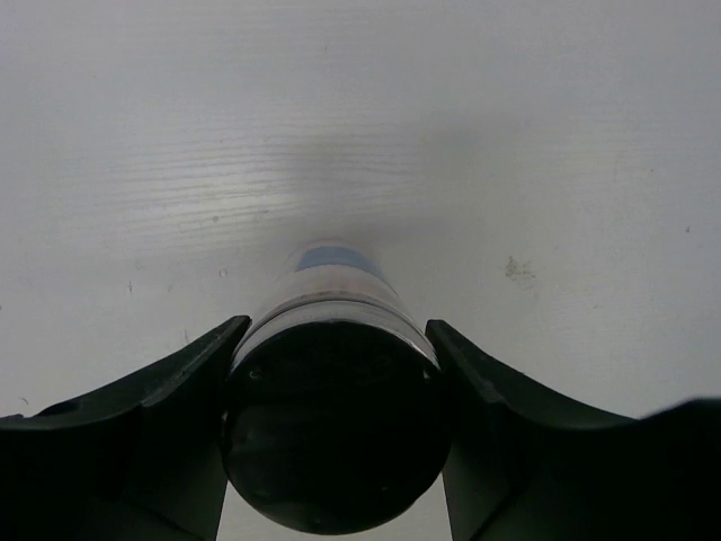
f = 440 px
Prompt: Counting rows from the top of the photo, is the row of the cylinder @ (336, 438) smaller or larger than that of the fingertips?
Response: Larger.

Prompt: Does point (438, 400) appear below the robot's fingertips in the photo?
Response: Yes.

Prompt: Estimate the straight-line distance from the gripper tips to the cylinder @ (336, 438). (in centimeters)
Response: 5 cm.

